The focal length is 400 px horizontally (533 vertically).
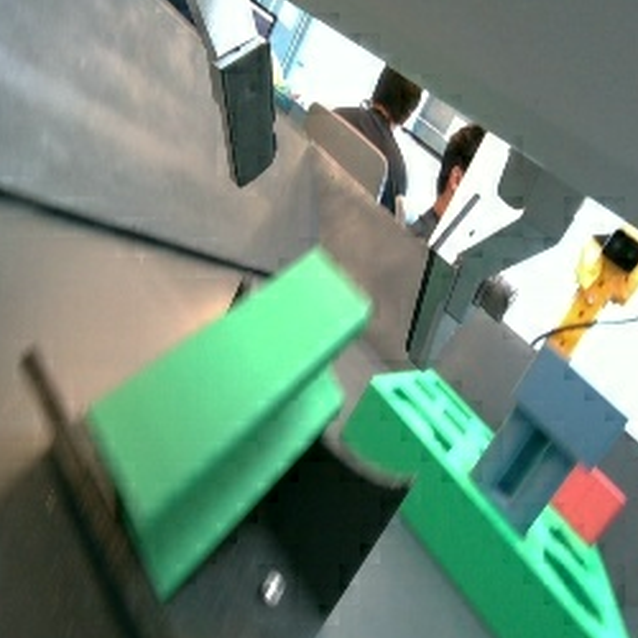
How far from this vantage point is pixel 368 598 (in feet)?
0.76

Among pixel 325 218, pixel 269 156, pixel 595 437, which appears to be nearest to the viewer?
pixel 269 156

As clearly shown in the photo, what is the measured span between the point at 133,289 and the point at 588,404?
335 millimetres

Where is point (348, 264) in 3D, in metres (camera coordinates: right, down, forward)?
(0.048, -0.068, 0.664)

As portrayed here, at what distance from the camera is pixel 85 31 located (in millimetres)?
337

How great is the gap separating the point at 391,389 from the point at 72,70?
1.108 feet

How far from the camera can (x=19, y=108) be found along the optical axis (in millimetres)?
280

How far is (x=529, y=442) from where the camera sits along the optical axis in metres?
0.31

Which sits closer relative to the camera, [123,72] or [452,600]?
[452,600]

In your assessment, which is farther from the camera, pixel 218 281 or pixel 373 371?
pixel 373 371

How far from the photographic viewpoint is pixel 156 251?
0.37 metres

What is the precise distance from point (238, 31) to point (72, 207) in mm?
229

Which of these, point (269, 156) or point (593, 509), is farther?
point (593, 509)

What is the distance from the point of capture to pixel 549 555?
0.33 metres

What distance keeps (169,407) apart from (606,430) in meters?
0.29

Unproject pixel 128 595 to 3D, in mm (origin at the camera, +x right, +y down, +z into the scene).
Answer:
(-54, 59, 111)

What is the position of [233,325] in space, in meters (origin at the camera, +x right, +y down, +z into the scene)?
(-0.031, 0.002, 0.144)

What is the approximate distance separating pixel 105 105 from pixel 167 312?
0.518 feet

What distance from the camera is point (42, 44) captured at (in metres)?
0.30

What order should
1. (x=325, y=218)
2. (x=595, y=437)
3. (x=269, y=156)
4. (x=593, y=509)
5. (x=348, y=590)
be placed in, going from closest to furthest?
(x=269, y=156), (x=348, y=590), (x=595, y=437), (x=593, y=509), (x=325, y=218)

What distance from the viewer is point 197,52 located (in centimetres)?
46.8

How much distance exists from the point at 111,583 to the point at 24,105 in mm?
273

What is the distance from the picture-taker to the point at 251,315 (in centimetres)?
14.8
